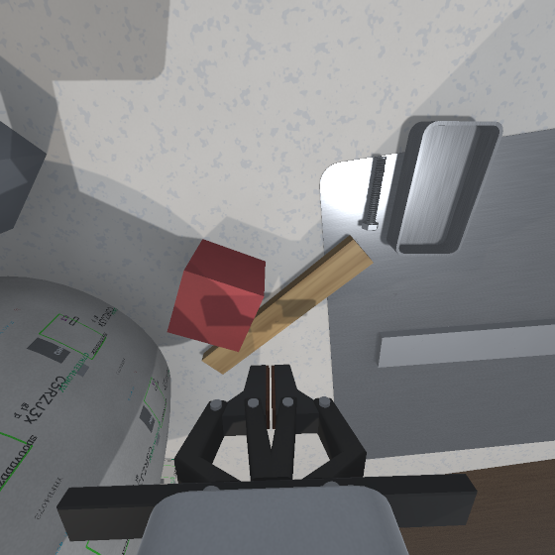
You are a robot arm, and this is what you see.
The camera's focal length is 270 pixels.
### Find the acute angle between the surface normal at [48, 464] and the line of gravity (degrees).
88°

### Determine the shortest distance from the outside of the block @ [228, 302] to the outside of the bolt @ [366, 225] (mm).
57 millimeters

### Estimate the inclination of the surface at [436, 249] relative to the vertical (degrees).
3°

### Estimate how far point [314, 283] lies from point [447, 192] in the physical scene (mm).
85 millimeters

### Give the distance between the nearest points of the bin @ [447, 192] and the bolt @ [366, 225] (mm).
8 millimeters

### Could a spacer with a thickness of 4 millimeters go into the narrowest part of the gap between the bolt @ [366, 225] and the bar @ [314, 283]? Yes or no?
yes

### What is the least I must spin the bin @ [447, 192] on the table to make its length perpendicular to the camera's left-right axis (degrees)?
2°

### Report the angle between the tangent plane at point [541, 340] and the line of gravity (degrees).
90°

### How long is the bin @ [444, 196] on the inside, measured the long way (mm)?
60 millimeters

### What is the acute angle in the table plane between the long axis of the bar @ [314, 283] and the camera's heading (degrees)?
49°

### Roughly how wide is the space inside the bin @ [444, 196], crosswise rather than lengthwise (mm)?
32 millimeters

